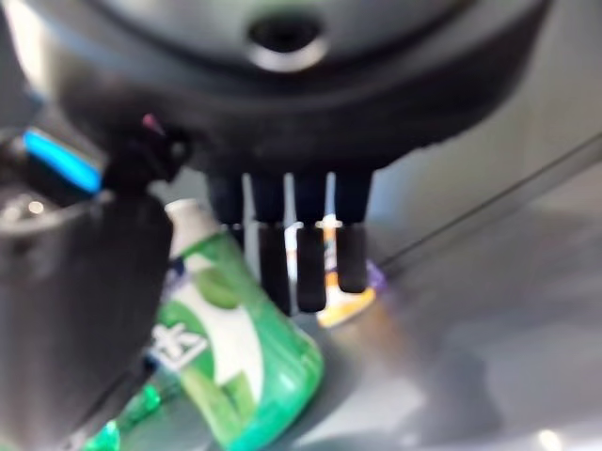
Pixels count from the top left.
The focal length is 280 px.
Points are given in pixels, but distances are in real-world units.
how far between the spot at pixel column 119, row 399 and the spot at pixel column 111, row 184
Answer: ~0.060 metres
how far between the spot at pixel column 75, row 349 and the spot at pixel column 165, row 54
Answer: ~0.063 metres
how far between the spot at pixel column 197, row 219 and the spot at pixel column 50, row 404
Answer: ~0.072 metres
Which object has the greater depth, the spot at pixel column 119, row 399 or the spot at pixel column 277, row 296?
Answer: Probably the spot at pixel column 277, row 296.
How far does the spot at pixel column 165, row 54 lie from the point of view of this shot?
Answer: It's about 0.044 metres away.
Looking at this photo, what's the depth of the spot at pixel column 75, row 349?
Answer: About 0.062 metres.
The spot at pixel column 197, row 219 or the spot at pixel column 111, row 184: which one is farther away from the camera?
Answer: The spot at pixel column 197, row 219 is further away.
